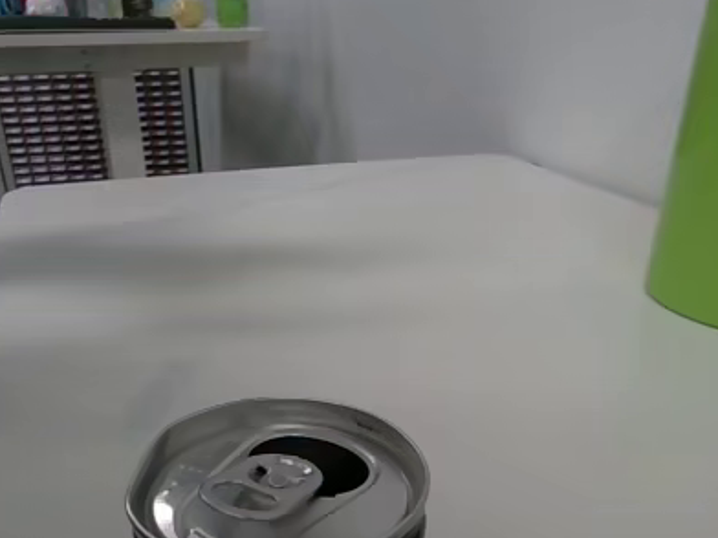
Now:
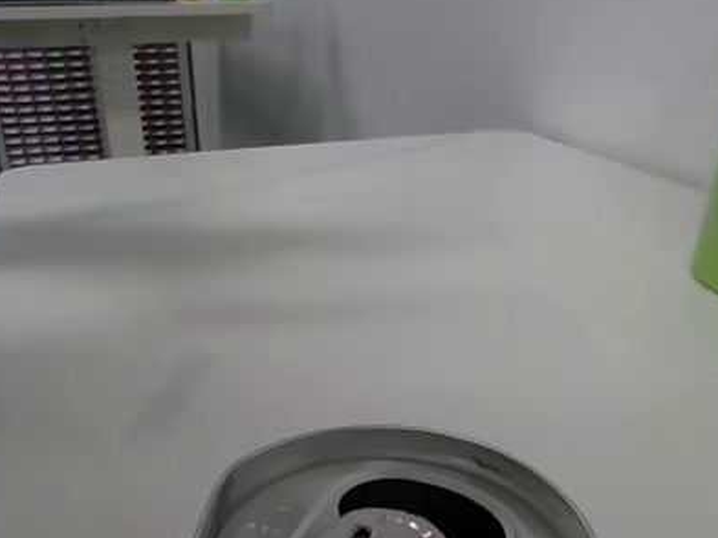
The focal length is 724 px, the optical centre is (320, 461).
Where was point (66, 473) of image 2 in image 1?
[59, 463]
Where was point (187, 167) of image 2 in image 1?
[184, 187]
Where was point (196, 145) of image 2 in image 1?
[198, 166]
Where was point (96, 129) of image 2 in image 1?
[100, 149]
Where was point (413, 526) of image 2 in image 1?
[299, 465]
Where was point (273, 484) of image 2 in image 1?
[201, 438]
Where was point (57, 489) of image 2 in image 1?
[50, 476]
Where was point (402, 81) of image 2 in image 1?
[392, 106]
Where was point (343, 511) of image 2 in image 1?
[249, 456]
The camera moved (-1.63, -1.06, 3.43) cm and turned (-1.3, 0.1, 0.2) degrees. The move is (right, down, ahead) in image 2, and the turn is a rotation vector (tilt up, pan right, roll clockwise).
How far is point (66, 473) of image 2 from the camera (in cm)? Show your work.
In image 1: (59, 463)
Lens distortion: small
Corrected for the turn = (59, 463) rotated by (1.3, -0.1, -0.2) degrees = (58, 447)
Shift in y = 447 − 473 = -26 px
Pixels from centre = 447 − 461 = -14 px
Depth = (focal length × move down − pixels from centre × move ahead) / shift = (724 × (-1.06) − (-14) × 3.43) / (-26) = (-767.44 − (-48.02)) / (-26) = -719.42 / (-26) = 27.7 cm
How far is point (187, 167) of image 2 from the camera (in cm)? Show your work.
In image 1: (184, 187)
Lens distortion: small
Corrected for the turn = (184, 187) rotated by (1.3, -0.1, -0.2) degrees = (180, 168)
Shift in x = 180 − 187 = -7 px, too small to triangulate
Depth by eye ≈ 71.4 cm
